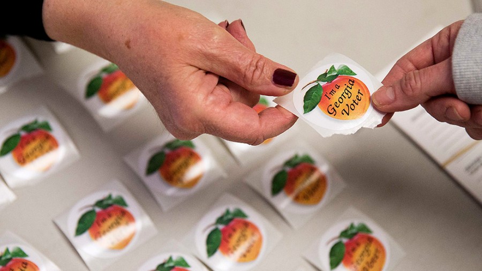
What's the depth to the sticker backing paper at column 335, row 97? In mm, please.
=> 455 millimetres
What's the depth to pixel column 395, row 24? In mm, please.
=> 585 millimetres
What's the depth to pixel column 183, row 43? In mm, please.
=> 420 millimetres
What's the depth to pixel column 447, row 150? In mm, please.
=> 530 millimetres
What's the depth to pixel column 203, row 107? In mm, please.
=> 416 millimetres
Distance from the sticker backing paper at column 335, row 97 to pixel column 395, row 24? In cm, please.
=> 16.5 centimetres
